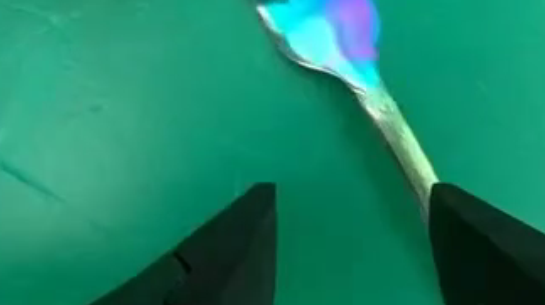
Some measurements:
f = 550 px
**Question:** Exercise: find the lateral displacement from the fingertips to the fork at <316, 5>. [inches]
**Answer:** 0.3 inches left.

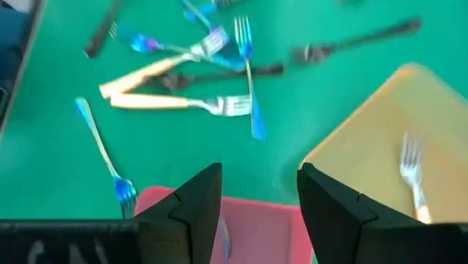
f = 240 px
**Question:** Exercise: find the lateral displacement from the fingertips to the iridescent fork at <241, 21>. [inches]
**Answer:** 0.2 inches left.

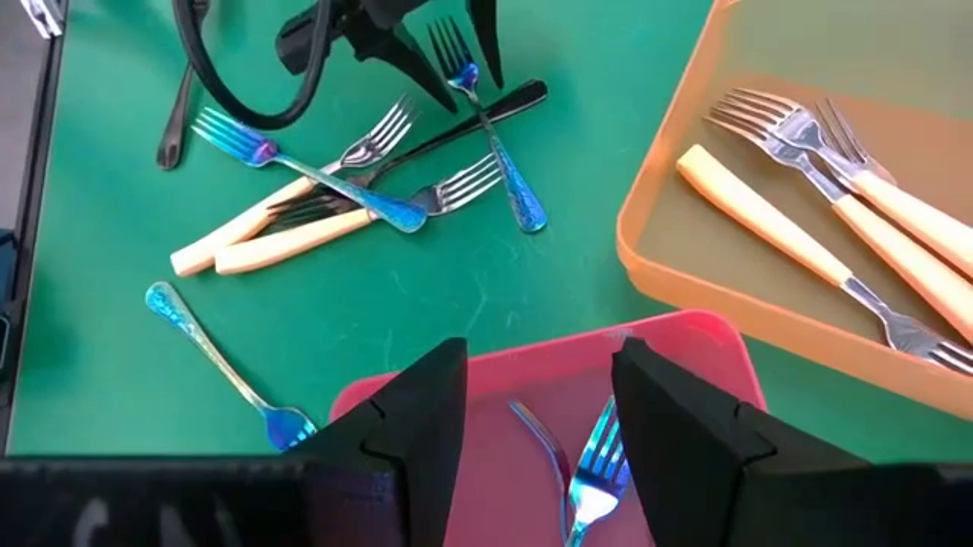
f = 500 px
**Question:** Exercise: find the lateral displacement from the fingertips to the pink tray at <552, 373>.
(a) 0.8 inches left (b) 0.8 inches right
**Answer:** b

